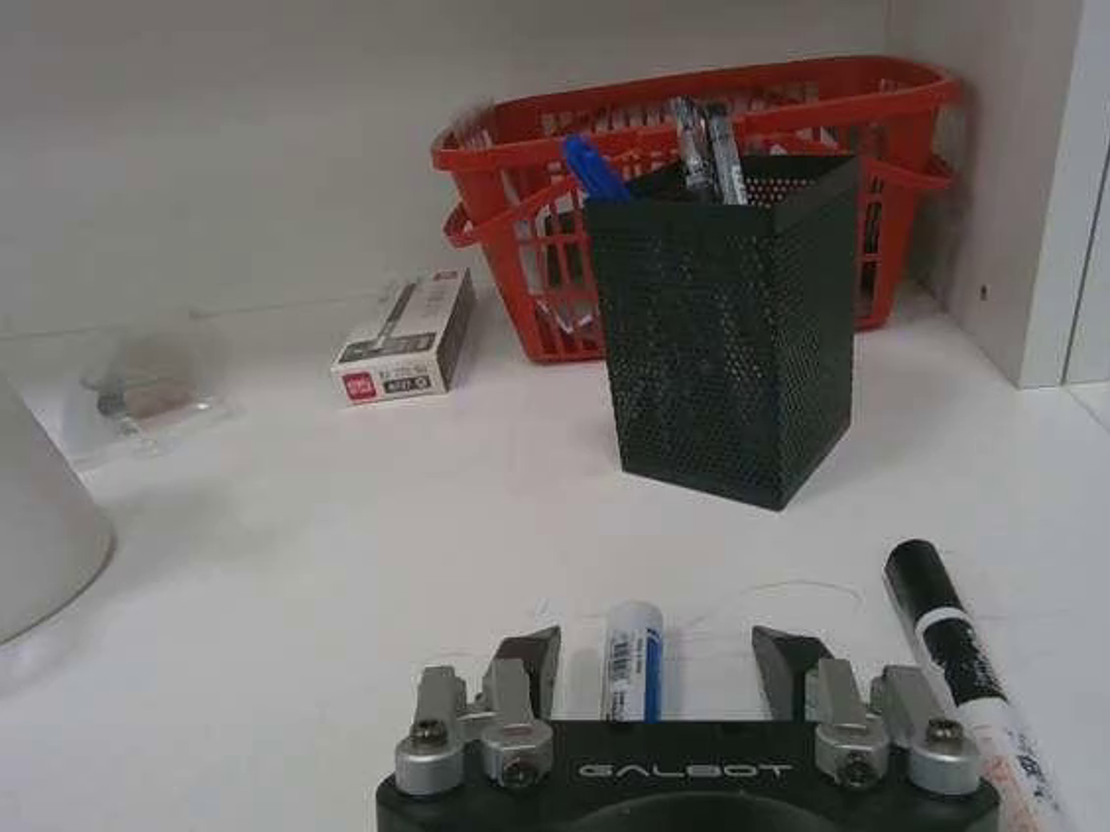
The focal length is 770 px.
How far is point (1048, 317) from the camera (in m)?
0.308
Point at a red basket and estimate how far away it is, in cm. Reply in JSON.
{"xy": [868, 107], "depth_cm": 31.8}
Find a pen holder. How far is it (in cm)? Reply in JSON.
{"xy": [723, 299], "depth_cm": 24.3}
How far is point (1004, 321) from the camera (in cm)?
33.5
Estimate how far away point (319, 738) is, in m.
0.216
